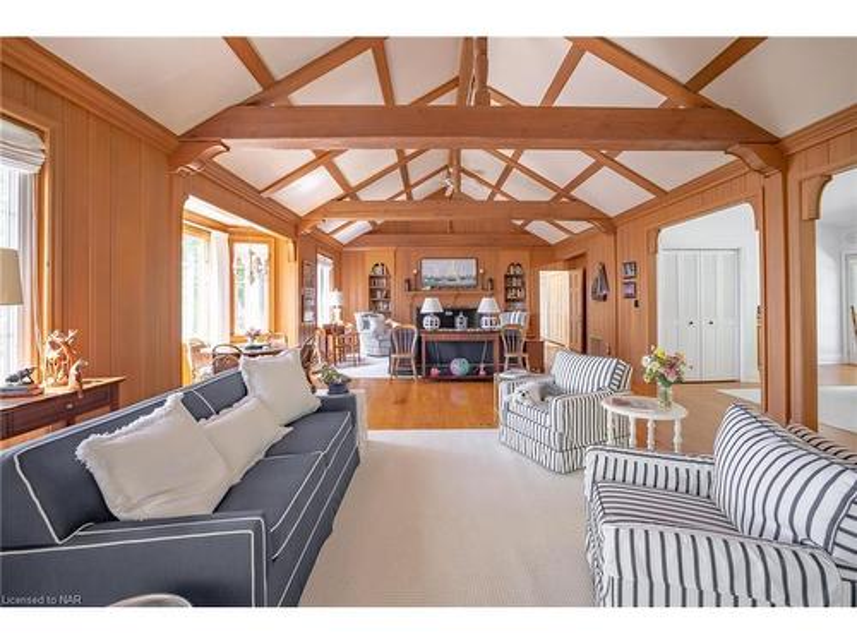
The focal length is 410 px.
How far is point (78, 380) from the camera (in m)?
2.282
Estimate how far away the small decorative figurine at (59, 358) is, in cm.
237.5
